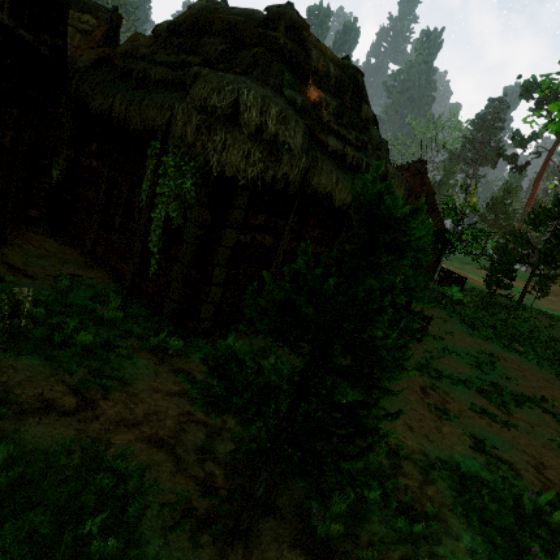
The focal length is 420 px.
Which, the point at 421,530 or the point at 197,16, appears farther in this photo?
the point at 197,16

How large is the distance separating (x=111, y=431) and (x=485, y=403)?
9827mm

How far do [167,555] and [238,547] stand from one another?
690 mm

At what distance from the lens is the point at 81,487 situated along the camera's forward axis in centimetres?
401

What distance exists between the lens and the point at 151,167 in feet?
29.7

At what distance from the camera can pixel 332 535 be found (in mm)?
4255

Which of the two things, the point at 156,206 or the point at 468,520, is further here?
the point at 156,206

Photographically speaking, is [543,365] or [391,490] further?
[543,365]

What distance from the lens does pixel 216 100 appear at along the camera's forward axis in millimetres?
7294

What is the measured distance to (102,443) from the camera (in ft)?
15.0

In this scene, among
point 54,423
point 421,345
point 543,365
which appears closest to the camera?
point 54,423

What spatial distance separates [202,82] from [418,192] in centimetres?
2948

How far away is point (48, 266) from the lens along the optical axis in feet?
30.5

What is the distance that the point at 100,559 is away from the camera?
11.0ft

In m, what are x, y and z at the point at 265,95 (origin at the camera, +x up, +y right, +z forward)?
(3.06, -0.21, 7.41)

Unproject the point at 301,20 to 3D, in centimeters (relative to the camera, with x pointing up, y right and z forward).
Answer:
(532, 50, 919)

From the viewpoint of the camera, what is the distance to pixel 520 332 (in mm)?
21028

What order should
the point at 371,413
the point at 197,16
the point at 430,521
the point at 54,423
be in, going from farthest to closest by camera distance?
the point at 197,16 → the point at 430,521 → the point at 54,423 → the point at 371,413

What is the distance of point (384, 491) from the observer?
5.43 metres

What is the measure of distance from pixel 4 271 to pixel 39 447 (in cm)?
490

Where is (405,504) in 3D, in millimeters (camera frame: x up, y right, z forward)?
(-2999, 1682, 5175)

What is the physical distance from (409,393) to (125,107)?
8.56 m

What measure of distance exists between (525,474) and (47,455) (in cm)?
800
